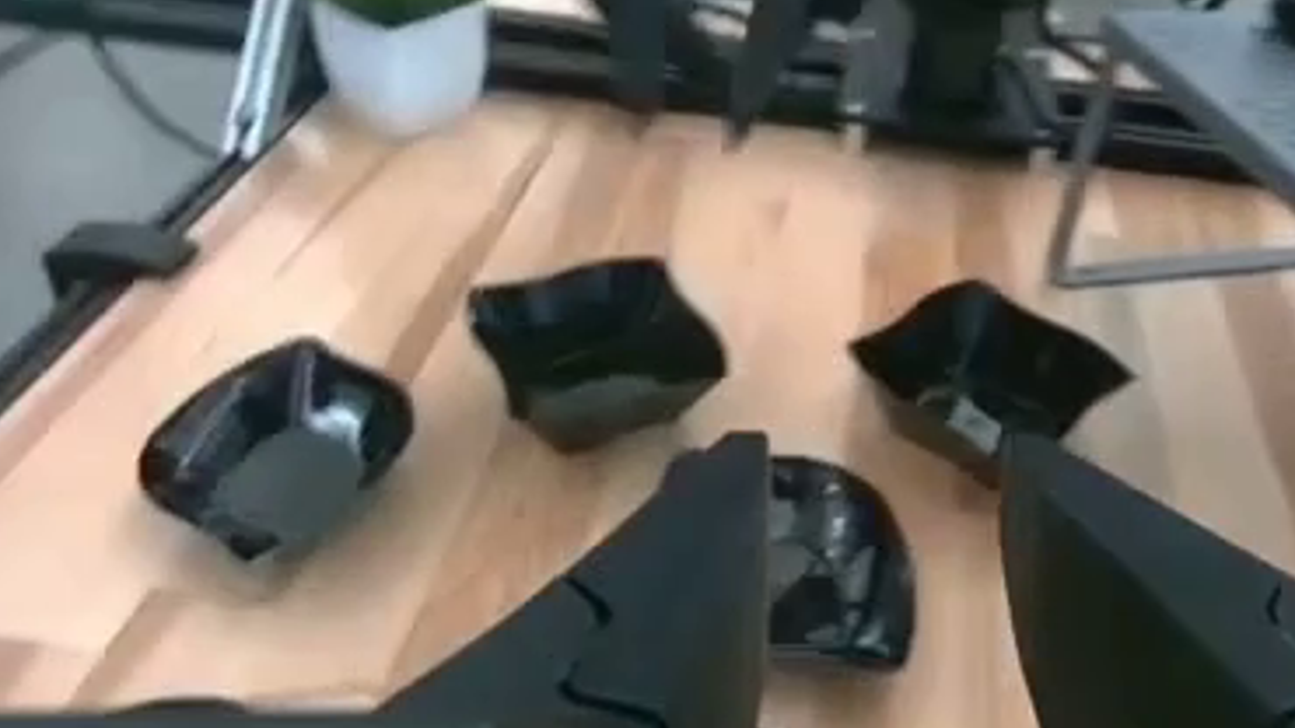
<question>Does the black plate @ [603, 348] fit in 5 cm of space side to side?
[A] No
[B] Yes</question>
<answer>A</answer>
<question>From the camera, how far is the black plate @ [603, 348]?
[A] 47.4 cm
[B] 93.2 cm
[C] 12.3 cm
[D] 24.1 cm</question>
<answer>A</answer>
